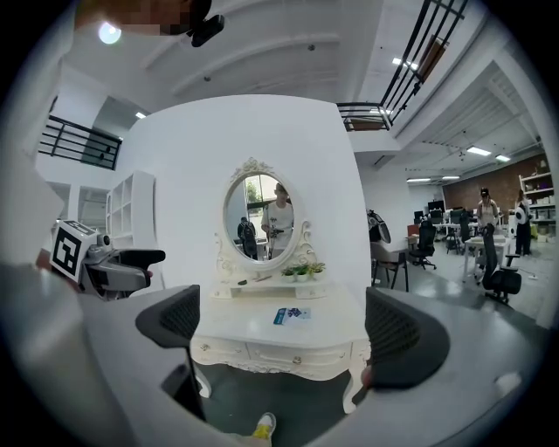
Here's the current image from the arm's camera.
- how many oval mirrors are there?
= just one
- Estimate depth: the table @ (263, 327). In millimetres, please.
= 450
- Of point (239, 282) and point (399, 221), which lies nearer to the camera?
= point (239, 282)
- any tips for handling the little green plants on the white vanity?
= Grip them low by the base and move slowly so the leaves don't get crushed.
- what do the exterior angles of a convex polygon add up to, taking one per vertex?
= They always add up to 360 degrees.
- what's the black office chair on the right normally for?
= It's for sitting on while working at a desk.
